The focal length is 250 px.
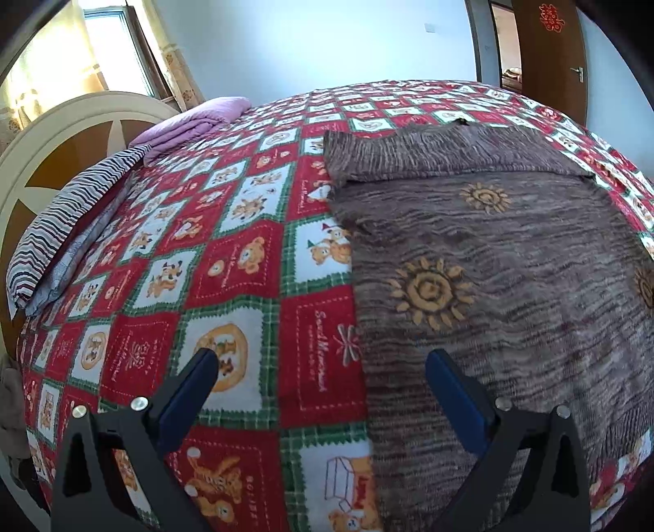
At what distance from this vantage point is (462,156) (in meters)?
0.259

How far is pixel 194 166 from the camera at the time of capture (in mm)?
512

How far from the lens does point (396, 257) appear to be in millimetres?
175

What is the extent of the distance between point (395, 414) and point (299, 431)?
53mm

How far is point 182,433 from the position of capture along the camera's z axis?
2.63 inches

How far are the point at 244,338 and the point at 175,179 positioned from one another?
0.523 m

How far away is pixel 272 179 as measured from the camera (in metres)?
0.327

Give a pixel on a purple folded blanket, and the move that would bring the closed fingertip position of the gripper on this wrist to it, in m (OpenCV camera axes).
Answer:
(192, 123), offset (-0.517, -0.669, 0.650)

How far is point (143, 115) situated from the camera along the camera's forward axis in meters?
0.887

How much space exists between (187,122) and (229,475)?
1121 millimetres

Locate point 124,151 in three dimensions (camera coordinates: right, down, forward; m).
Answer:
(-0.604, -0.396, 0.523)

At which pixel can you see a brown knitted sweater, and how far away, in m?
(511, 246), 0.159 m

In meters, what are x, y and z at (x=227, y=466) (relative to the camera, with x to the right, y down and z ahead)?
(-0.056, 0.114, 0.113)

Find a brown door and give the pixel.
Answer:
[546,53]

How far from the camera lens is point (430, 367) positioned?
0.097m

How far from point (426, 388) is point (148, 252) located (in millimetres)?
349

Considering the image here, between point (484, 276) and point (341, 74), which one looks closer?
point (484, 276)

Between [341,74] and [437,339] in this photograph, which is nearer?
[437,339]

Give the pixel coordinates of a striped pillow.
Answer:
(70, 213)

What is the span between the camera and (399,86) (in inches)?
31.41
